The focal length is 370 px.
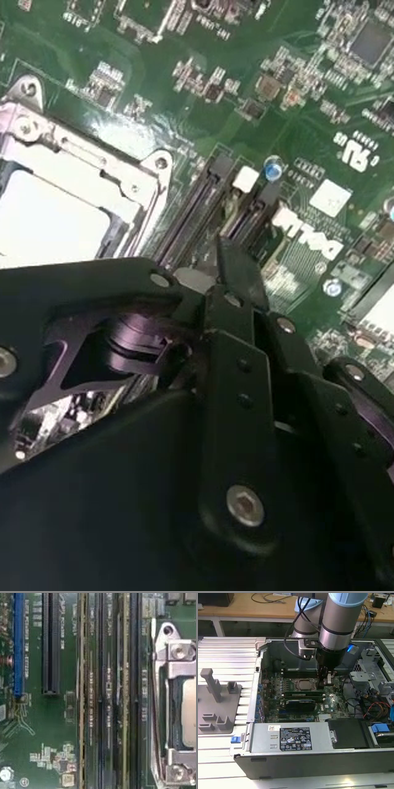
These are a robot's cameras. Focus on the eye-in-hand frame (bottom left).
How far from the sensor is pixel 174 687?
210 mm

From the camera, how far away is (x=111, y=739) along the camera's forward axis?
21.3 centimetres

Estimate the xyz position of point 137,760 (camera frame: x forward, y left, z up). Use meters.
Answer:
(0.214, -0.022, -0.040)

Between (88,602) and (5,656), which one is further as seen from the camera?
(88,602)

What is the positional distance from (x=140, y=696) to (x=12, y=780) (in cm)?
8.8

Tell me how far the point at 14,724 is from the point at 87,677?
5.0cm

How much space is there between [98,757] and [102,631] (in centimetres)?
7.2

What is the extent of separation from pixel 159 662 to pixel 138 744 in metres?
0.05

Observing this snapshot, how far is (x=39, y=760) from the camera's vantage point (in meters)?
0.21

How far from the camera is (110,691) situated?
21.2cm

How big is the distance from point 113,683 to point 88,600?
4.9 centimetres

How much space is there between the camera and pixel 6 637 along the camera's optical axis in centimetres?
18.1

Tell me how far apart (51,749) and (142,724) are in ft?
0.18

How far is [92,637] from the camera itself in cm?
21.1

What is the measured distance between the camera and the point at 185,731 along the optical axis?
209mm

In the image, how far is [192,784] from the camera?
21.3cm

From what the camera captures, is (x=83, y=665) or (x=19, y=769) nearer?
(x=83, y=665)

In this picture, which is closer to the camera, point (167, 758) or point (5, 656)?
point (5, 656)

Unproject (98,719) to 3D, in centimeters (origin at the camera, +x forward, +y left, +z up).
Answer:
(21.2, -0.1, -1.6)

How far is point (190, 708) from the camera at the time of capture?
8.20 inches

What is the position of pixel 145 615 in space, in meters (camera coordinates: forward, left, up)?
(0.212, -0.028, 0.044)
